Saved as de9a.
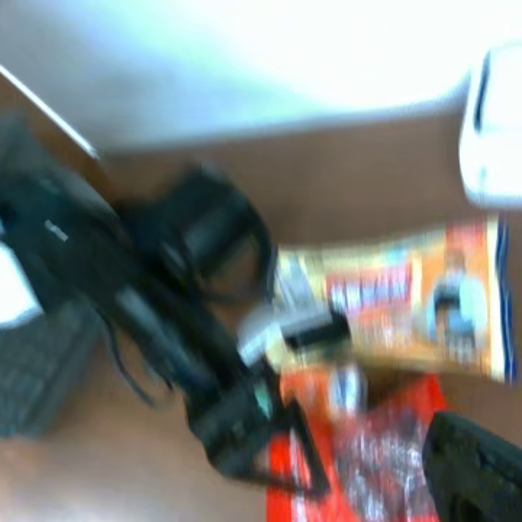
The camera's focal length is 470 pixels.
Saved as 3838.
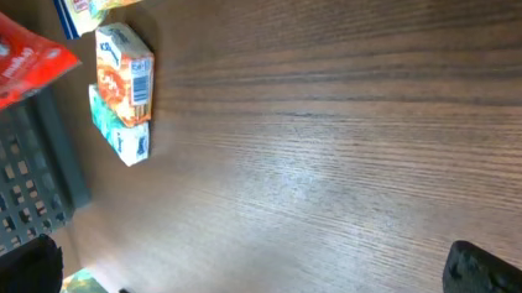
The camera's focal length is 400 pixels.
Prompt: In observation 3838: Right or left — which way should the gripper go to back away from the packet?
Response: right

